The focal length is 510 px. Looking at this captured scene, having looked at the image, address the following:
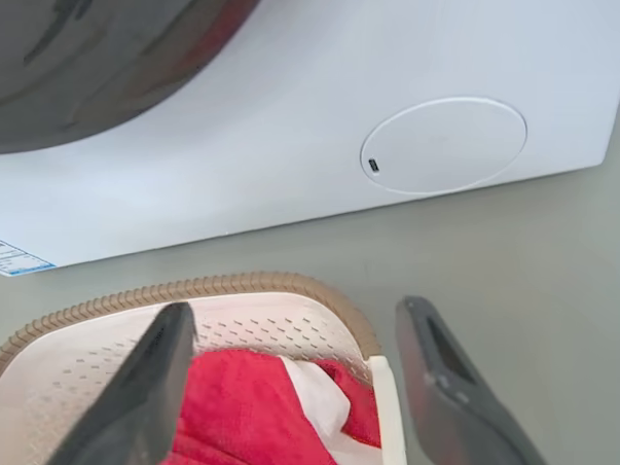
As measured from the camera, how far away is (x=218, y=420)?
342 millimetres

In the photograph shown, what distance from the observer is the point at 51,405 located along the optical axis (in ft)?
1.199

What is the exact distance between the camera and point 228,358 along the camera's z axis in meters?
0.353

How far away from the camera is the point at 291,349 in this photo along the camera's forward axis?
1.110 ft

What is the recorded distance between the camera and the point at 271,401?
13.07 inches
